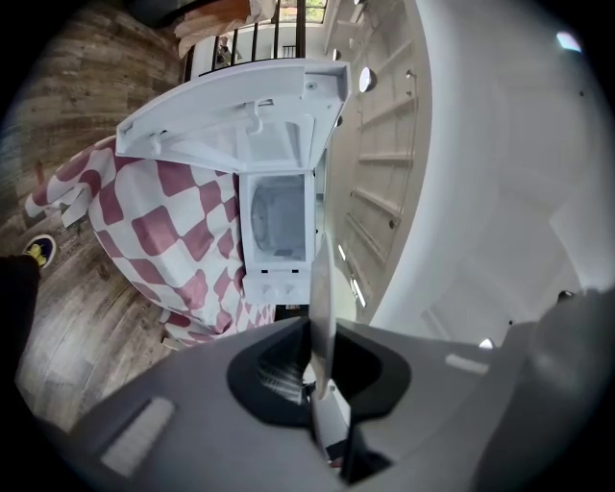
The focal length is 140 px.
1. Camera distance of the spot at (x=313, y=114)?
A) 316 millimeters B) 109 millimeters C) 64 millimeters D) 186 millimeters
B
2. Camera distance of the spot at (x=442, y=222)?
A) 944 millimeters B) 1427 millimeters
B
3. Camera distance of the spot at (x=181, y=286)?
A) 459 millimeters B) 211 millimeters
B
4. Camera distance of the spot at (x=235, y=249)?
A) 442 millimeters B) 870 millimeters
A
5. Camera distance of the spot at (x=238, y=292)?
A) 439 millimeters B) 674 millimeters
A
